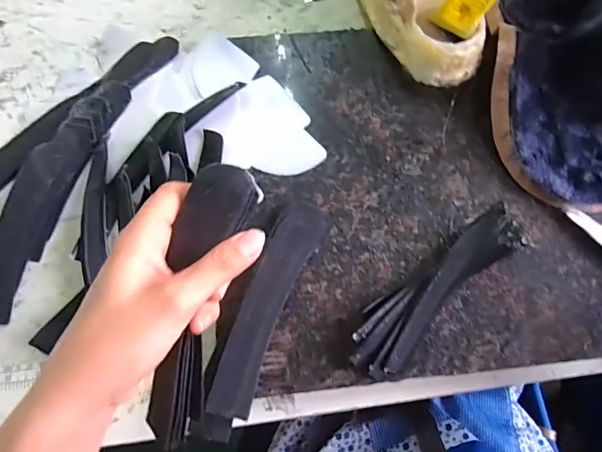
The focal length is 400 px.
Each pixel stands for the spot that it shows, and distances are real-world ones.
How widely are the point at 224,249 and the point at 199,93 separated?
0.24m

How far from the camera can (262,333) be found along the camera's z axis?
13.50 inches

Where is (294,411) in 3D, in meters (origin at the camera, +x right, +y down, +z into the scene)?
(-0.003, 0.158, 0.359)

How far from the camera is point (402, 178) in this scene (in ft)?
1.25

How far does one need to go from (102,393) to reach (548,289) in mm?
344

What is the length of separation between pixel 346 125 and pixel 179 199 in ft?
0.66

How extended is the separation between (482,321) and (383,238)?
0.11 meters

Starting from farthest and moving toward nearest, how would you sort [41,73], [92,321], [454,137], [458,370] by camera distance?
[41,73] → [454,137] → [458,370] → [92,321]

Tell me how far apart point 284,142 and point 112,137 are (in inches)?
6.71

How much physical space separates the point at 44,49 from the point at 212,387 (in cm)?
41.2

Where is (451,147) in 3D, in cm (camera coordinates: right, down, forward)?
(15.1, -7.8, 38.2)

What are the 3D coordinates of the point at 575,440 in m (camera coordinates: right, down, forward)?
(0.544, 0.420, 0.775)

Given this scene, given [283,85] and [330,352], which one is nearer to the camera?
[330,352]

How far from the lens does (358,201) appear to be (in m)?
0.38

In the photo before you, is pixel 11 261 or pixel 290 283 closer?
pixel 290 283

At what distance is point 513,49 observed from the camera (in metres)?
0.35

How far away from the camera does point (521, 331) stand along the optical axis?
0.34 m

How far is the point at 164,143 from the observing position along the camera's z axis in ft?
1.29

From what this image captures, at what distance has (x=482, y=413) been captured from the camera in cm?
41.7

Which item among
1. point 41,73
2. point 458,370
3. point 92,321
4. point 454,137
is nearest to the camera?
point 92,321

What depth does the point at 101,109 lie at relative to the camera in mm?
421

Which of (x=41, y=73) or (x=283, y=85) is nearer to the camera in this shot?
(x=283, y=85)

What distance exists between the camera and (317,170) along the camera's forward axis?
1.273 ft
